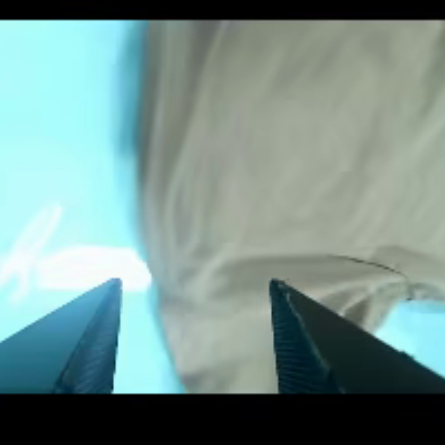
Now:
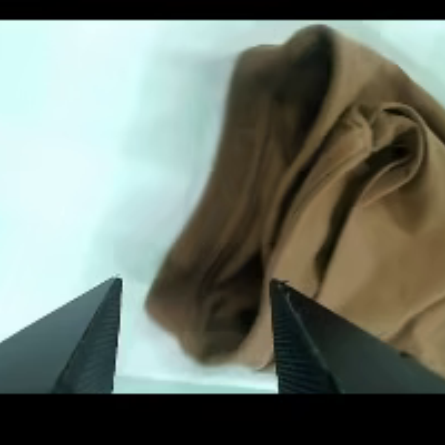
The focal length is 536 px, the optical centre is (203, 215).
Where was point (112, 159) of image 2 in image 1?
out of view
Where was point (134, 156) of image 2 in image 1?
out of view
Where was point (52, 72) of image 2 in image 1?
out of view
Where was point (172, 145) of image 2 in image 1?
out of view
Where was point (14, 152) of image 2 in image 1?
out of view
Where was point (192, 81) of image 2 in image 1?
out of view
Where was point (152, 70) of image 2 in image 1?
out of view
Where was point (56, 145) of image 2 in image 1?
out of view
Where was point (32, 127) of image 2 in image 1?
out of view
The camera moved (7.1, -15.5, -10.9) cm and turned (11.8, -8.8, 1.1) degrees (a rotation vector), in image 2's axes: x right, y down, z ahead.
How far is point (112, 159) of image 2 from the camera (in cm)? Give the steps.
Same point in image 1: out of view, so can't triangulate
Depth: about 24.5 cm
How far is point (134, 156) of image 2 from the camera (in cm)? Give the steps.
Same point in image 1: out of view, so can't triangulate
Depth: about 24.9 cm
